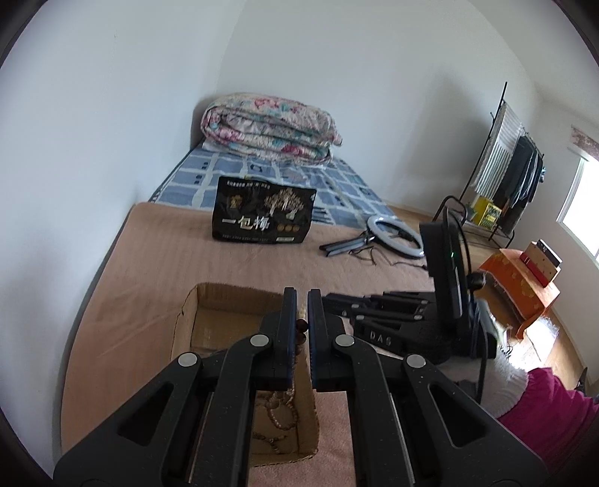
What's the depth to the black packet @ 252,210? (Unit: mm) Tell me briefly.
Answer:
Somewhere near 511 millimeters.
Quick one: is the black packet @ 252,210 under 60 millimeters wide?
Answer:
no
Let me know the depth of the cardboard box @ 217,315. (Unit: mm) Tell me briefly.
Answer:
Roughly 354 millimeters.
